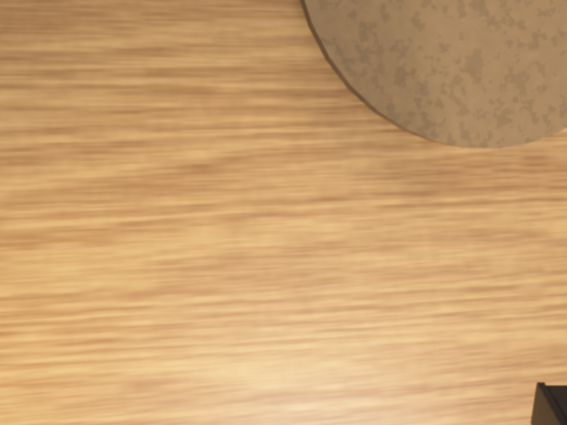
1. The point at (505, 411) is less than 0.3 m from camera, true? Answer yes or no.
yes
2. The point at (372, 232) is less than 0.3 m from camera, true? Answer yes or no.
yes
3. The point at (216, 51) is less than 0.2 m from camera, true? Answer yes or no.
yes
